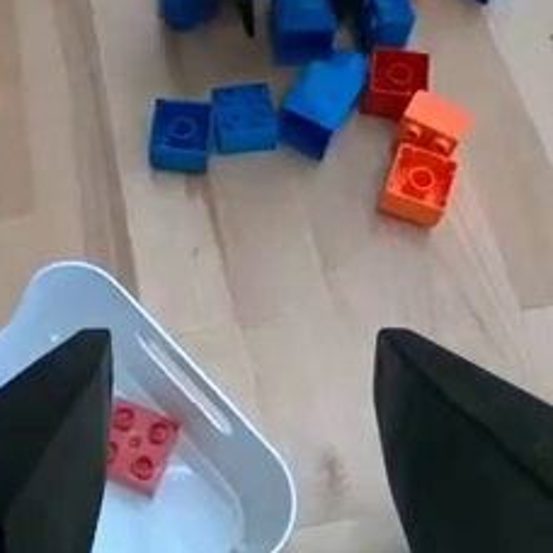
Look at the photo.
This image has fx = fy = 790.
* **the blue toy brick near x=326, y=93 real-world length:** 0.061 meters
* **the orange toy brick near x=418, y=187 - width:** 0.031 meters
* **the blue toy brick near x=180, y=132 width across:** 0.033 meters
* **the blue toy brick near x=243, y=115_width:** 0.033 meters
